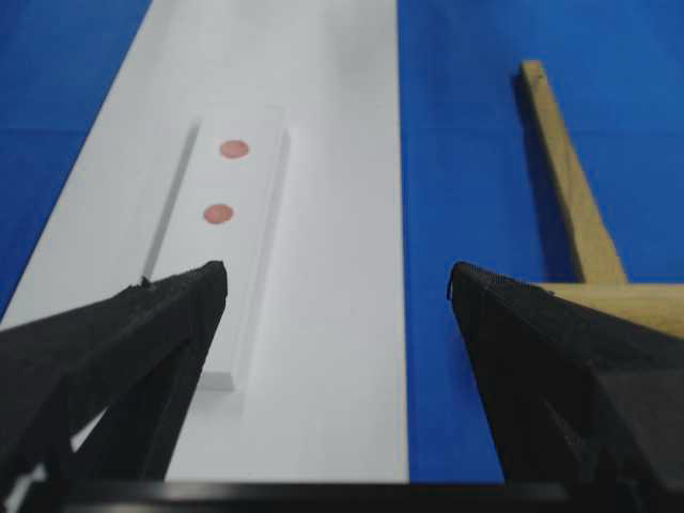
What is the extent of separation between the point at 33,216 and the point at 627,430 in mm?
423

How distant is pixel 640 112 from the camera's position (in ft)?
1.66

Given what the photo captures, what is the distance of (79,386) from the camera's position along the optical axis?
94 millimetres

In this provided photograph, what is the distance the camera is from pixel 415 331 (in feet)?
1.22

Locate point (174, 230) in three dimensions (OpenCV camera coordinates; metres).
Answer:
(-0.091, -0.014, 0.396)

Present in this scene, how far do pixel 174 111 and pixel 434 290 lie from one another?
0.814 ft

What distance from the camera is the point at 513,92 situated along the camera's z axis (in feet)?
1.72

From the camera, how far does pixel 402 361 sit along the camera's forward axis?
35.5cm

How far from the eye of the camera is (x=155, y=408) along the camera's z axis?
133mm

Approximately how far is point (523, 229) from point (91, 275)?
0.862 ft

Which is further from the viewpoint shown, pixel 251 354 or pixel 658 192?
pixel 658 192

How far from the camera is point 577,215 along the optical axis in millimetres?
410

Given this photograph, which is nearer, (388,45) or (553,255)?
(553,255)

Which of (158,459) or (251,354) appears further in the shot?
(251,354)

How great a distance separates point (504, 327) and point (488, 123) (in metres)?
0.40

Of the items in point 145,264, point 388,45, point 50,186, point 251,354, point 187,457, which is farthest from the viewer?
point 388,45

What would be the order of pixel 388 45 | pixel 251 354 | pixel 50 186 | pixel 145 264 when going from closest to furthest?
1. pixel 251 354
2. pixel 145 264
3. pixel 50 186
4. pixel 388 45

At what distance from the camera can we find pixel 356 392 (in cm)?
34.3

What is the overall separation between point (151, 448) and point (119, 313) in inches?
1.06

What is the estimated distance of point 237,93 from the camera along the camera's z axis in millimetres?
525

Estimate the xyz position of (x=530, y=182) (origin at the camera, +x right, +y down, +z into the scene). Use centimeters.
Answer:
(13.3, -4.8, 45.4)

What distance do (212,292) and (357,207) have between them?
28.6cm

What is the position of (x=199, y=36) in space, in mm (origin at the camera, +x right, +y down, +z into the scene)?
(-113, -187, 585)
